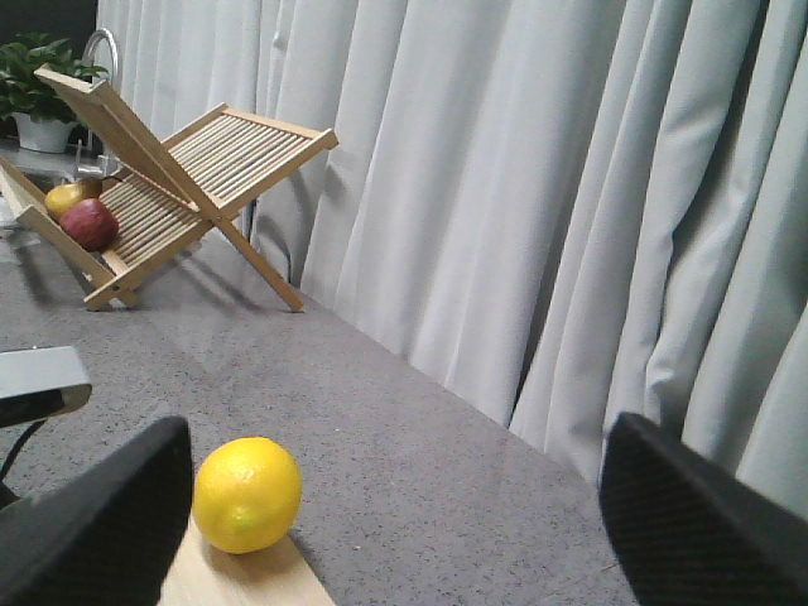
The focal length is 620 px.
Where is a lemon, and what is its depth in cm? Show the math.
Location: (248, 486)
Edges: (246, 437), (246, 552)
Size in the image = 552 - 437 = 115 px
Real size: about 6.6 cm
Depth = focal length * real size / size in the image = 620 * 6.6 / 115 = 35.6 cm
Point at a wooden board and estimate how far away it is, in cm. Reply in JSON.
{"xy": [206, 577], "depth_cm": 35.4}
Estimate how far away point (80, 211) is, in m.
0.851
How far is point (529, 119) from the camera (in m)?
0.658
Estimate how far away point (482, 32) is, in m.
0.754
